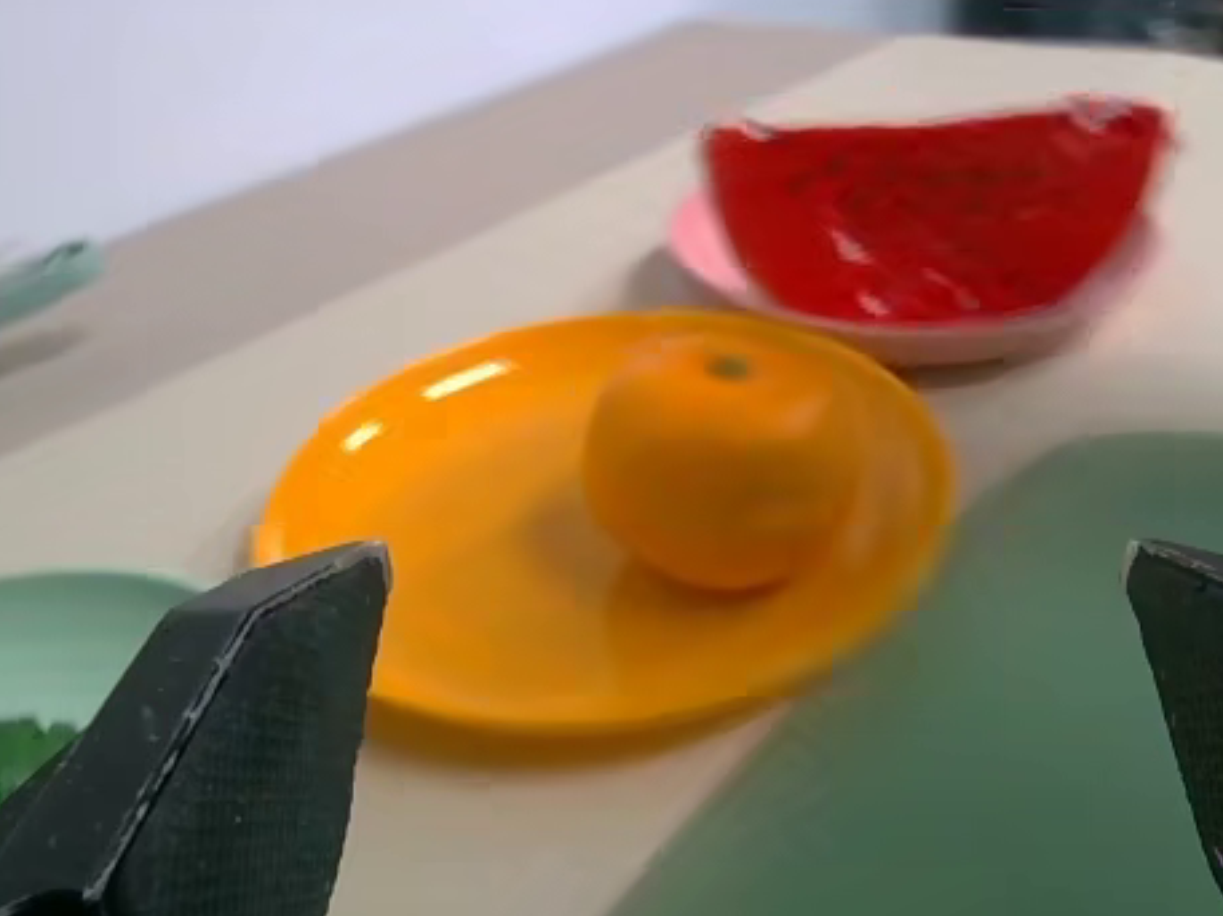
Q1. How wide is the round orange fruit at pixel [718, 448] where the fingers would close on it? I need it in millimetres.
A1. around 72 millimetres

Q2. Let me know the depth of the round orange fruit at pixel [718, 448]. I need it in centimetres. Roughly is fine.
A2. around 27 centimetres

